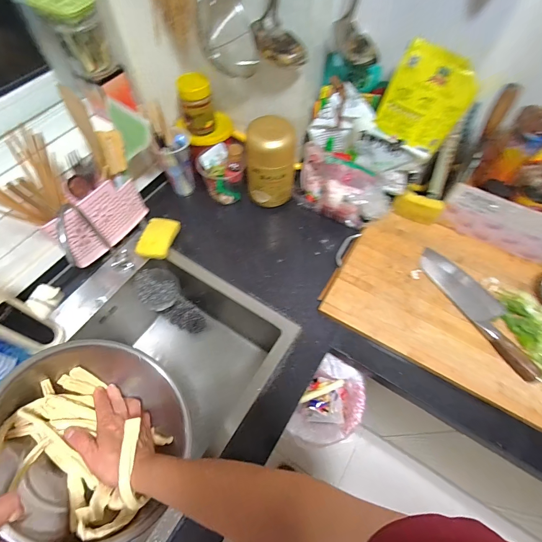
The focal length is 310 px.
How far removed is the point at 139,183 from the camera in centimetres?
74.6

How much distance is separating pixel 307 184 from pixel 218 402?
0.572 m

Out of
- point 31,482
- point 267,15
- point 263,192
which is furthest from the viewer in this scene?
point 263,192

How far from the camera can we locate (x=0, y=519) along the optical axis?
0.269 m

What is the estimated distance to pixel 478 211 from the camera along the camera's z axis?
65.2 centimetres

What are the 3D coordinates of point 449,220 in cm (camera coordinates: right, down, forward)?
(40.6, -11.6, 70.1)

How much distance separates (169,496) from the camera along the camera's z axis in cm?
35.4

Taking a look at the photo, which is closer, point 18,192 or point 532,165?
point 18,192

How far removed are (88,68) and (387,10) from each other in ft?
1.791

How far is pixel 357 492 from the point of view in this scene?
115.5 cm

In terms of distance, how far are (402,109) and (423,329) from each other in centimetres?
42.5

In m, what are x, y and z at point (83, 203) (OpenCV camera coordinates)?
(-0.343, -0.124, 0.564)

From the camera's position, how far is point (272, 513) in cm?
28.8

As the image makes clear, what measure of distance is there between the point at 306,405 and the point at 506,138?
0.669 metres

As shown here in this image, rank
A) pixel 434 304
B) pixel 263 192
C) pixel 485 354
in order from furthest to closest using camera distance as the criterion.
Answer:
pixel 263 192 > pixel 434 304 > pixel 485 354

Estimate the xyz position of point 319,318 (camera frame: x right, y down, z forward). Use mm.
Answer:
(98, 95, 623)

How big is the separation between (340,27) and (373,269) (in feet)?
1.520

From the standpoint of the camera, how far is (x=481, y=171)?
0.698 metres

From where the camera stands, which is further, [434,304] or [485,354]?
[434,304]

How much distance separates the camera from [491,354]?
1.889 feet

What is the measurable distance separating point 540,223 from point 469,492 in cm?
87.7

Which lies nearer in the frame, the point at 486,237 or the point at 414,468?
the point at 486,237

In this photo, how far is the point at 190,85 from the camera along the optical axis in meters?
0.663
